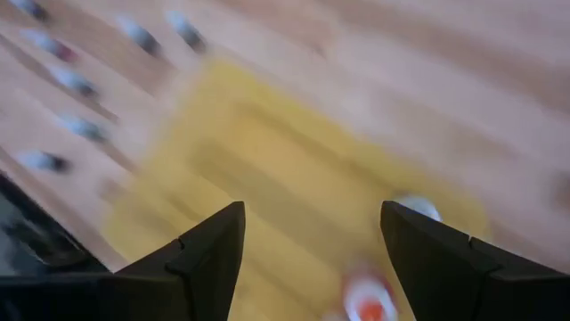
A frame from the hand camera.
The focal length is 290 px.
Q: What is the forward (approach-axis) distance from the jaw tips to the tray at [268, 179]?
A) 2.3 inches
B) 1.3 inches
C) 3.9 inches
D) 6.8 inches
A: D
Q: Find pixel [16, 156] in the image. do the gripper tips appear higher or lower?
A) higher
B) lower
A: B
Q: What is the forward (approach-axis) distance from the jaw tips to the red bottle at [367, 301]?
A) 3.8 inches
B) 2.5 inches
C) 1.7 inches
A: A
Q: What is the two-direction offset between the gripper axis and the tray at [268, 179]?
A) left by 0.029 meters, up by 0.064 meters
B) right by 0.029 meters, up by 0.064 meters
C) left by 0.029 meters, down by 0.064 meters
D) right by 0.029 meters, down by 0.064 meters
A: C
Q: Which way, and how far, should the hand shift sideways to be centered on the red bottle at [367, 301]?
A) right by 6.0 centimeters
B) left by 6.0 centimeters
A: A
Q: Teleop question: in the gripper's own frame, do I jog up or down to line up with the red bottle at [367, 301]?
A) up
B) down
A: B
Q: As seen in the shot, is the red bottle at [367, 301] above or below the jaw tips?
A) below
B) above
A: A
